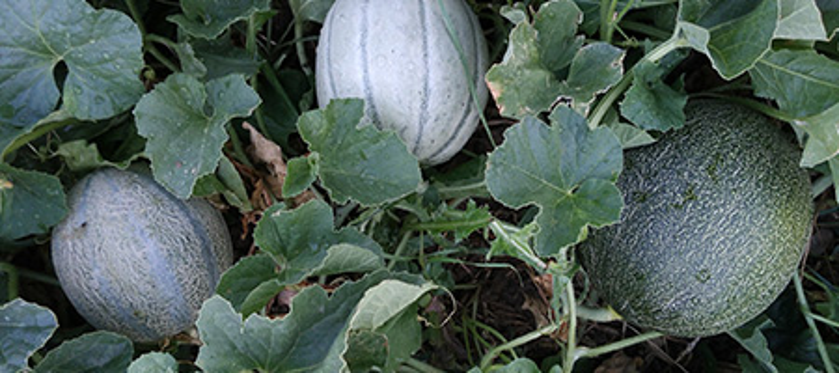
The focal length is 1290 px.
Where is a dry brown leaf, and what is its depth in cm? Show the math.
Pixel: (267, 155)
Edges: (247, 122), (280, 194)
Span in the image = √((280 − 247)² + (194 − 122)²) = 79 px
Physical span ≈ 6.1 cm
Depth = focal length × physical span / span in the image = 1290 × 6.1 / 79 = 99.6 cm
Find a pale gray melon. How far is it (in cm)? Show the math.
Pixel: (138, 254)
Edges: (66, 219), (213, 291)
Span in the image = √((213 − 66)² + (291 − 219)²) = 164 px
Physical span ≈ 11.8 cm
Depth = focal length × physical span / span in the image = 1290 × 11.8 / 164 = 92.8 cm
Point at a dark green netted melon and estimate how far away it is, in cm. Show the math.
Pixel: (703, 224)
Edges: (631, 321), (778, 127)
Span in the image = √((778 − 631)² + (321 − 127)²) = 243 px
Physical span ≈ 17.6 cm
Depth = focal length × physical span / span in the image = 1290 × 17.6 / 243 = 93.4 cm
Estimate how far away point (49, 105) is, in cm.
92.8
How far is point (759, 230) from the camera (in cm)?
92.6
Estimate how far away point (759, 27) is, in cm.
86.0
